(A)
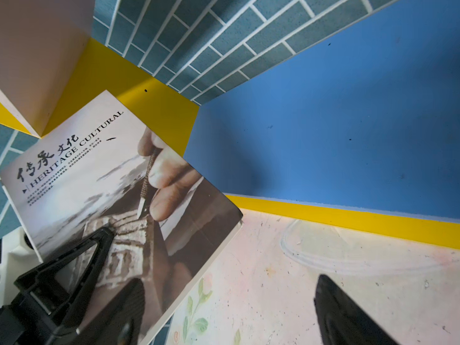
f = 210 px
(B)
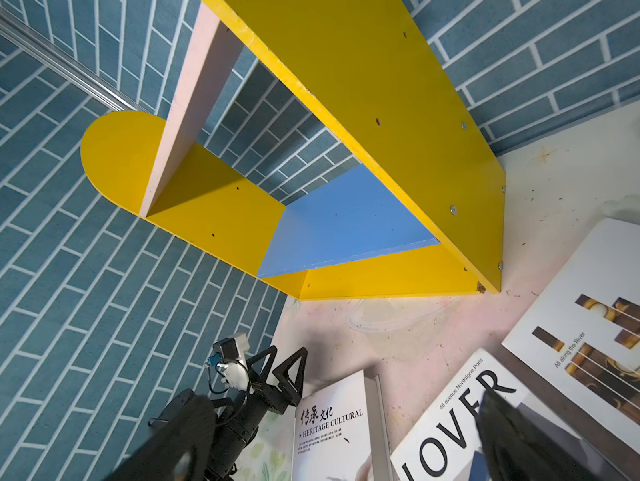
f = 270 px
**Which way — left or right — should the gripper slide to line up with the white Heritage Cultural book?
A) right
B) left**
A) right

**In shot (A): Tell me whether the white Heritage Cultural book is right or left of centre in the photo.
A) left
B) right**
A) left

